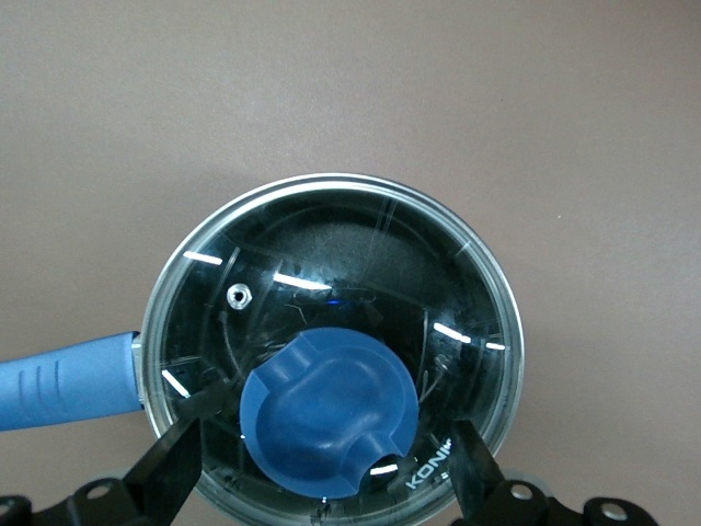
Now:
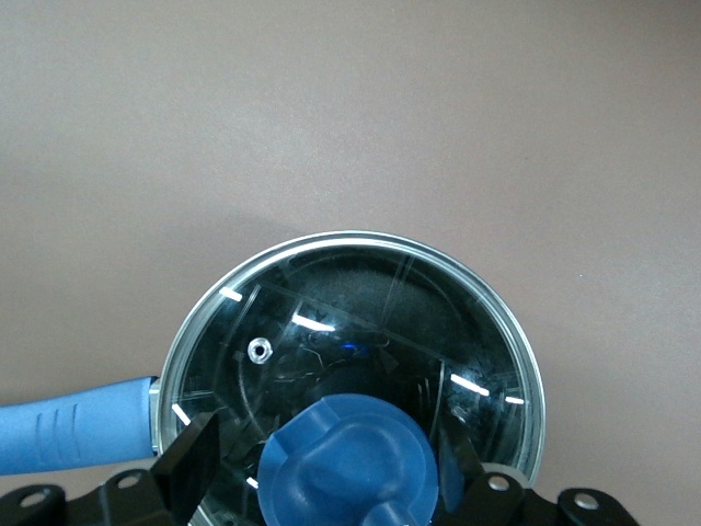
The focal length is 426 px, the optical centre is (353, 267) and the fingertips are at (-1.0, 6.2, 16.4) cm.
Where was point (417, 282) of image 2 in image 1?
[400, 232]
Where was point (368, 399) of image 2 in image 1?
[347, 332]
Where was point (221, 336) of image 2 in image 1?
[204, 294]
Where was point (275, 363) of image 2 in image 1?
[259, 322]
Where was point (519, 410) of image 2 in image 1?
[500, 355]
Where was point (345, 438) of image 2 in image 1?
[326, 373]
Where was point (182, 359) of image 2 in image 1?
[162, 313]
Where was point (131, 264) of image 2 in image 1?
[107, 227]
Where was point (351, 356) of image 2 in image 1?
[335, 310]
